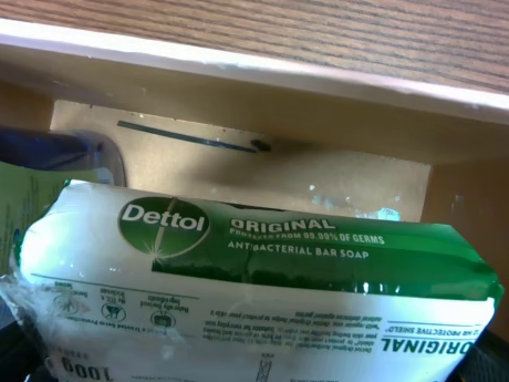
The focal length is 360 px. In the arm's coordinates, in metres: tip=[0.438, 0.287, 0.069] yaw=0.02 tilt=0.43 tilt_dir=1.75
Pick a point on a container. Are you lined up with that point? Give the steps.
Container: pixel (281, 159)
Going straight down, the gripper lands at: (241, 313)
Offset right in the image ≈ 0.013 m
Offset up in the image ≈ 0.045 m
Image right, in the arm's axes = (cos(yaw), sin(yaw)) = (cos(0.02), sin(0.02)) = (1.000, 0.020)
Image up, in the arm's axes = (-sin(yaw), cos(yaw)) = (-0.020, 1.000)
Move = offset right × image right + offset up × image up = 0.013 × (1.000, 0.020) + 0.045 × (-0.020, 1.000) = (0.012, 0.045) m
New position = tip + move = (0.438, 0.287) + (0.012, 0.045) = (0.450, 0.332) m
Length of the move = √(0.012² + 0.045²) = 0.047 m
Lined up (within 0.02 m)? 0.047 ≥ 0.02, so no
